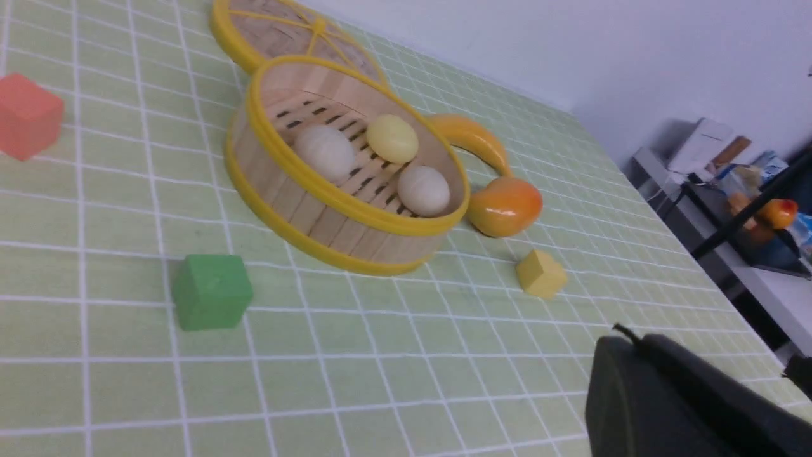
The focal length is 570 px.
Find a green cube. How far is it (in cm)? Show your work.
Location: (212, 292)
Edge pixels: (172, 292), (252, 292)
Size in the image = 252 − 172 = 80 px
Physical size ≈ 5.1 cm
Distance = focal length × physical size / size in the image = 570 × 5.1 / 80 = 36.3 cm
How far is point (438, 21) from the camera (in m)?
0.897
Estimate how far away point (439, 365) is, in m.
0.480
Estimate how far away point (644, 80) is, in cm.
117.5
